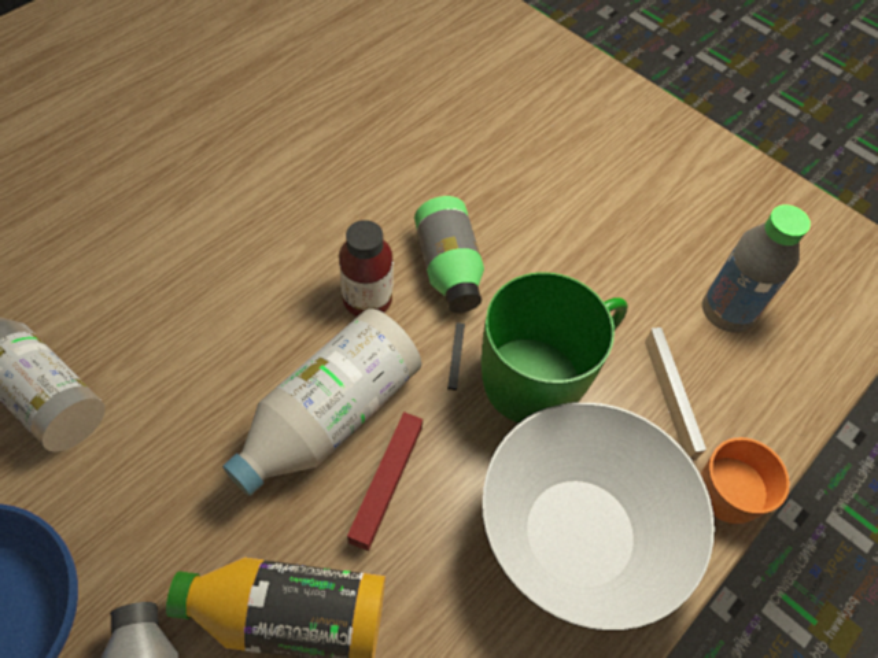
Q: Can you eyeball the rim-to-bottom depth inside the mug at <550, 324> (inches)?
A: 3.6
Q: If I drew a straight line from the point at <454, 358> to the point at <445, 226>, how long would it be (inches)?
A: 4.6
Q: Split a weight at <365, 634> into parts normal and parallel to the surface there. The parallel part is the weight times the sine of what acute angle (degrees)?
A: 28
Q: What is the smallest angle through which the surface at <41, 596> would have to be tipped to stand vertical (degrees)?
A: 90
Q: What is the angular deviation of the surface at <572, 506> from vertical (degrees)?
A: 90
